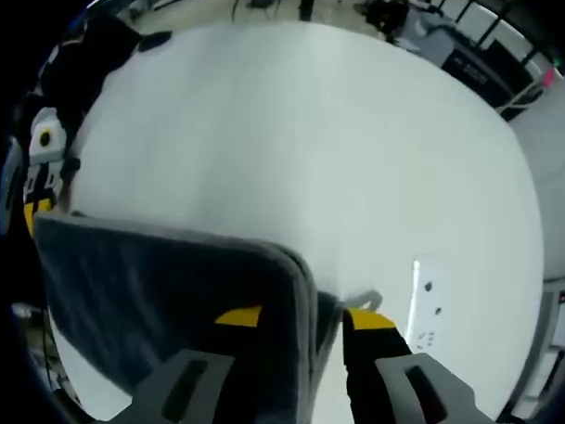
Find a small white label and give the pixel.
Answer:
(427, 303)

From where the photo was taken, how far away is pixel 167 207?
159 millimetres

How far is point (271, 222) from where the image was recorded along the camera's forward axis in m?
0.158

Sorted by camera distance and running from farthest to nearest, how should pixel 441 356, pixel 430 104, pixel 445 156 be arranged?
pixel 430 104 → pixel 445 156 → pixel 441 356

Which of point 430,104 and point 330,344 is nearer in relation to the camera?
point 330,344

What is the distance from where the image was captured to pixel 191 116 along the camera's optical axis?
0.187 m

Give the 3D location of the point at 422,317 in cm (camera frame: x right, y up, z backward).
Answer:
(13.5, -10.4, -13.5)

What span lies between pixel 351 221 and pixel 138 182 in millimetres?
215

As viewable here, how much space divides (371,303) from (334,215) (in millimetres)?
83

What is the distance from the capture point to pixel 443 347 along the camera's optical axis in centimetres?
12.3

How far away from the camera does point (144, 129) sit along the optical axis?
0.184 meters

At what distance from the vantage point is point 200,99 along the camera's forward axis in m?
0.194

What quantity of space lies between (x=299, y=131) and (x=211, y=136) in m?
0.087

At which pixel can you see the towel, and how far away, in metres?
[158,285], 0.109 metres

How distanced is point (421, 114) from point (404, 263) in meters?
0.213

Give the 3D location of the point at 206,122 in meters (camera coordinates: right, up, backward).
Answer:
(-0.083, 0.096, -0.184)

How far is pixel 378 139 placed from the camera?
0.183 m

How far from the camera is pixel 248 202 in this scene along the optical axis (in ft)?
0.530

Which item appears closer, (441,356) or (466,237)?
(441,356)

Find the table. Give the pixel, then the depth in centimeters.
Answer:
(315,127), 18.4 centimeters
